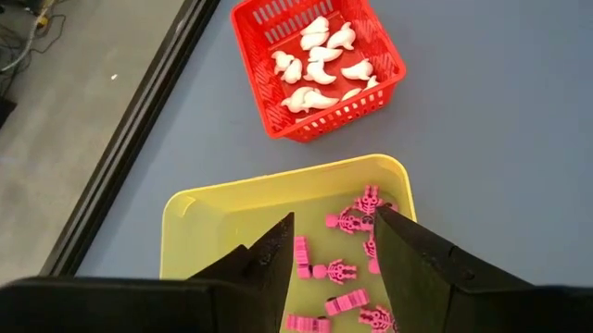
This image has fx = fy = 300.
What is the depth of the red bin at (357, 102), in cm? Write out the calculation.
Physical size ≈ 11.7 cm
Edges: (248, 79), (388, 35)
Size in pixels = √((388 − 248)² + (79 − 35)²) = 147 px
Distance from the camera = focal length × physical size / size in pixels = 300 × 11.7 / 147 = 23.9 cm
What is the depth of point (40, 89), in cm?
189.5
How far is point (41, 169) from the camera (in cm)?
168.6
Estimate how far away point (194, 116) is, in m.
0.341
